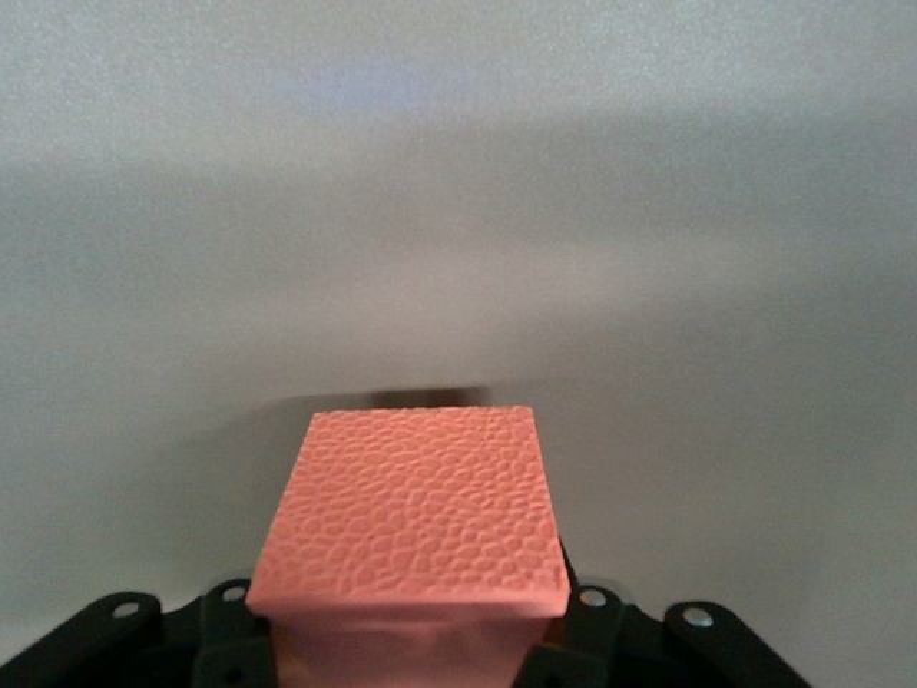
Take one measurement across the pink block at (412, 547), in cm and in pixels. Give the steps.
Physical span ≈ 5.8 cm
Endpoints: (264, 547), (559, 547)
Apparent span = 559 - 264 = 295 px
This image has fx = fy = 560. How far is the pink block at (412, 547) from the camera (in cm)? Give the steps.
Depth = focal length * physical span / apparent span = 560 * 5.8 / 295 = 11.0 cm
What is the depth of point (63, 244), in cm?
14.3
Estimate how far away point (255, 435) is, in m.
0.171
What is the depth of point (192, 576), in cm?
19.1
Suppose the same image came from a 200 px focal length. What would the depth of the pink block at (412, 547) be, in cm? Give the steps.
Depth = focal length * physical span / apparent span = 200 * 5.8 / 295 = 3.9 cm
